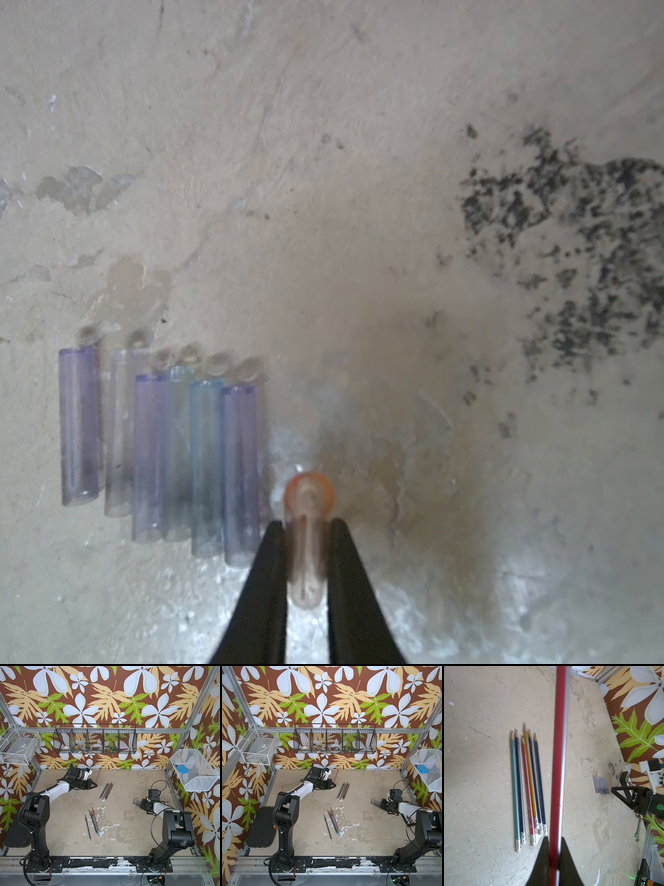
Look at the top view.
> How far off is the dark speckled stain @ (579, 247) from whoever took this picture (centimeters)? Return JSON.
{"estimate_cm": 9.8}
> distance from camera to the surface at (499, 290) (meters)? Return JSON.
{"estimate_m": 0.101}
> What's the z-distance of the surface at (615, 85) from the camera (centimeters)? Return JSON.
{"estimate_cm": 9.7}
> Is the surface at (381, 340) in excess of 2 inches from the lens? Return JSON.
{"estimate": true}
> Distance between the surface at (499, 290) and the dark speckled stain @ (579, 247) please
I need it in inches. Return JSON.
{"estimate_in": 0.8}
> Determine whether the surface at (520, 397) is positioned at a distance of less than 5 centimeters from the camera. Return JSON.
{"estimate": false}
